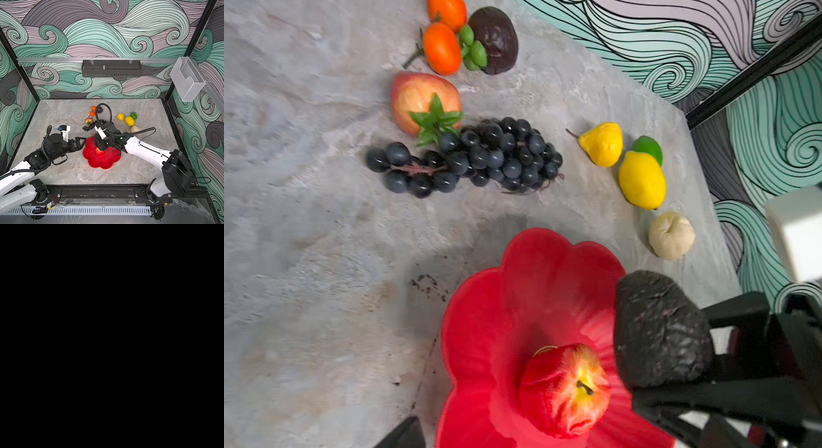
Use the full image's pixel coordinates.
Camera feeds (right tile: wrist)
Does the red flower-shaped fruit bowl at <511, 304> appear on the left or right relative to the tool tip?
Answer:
Left.
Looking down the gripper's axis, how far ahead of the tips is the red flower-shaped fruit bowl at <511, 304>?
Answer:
172 mm.
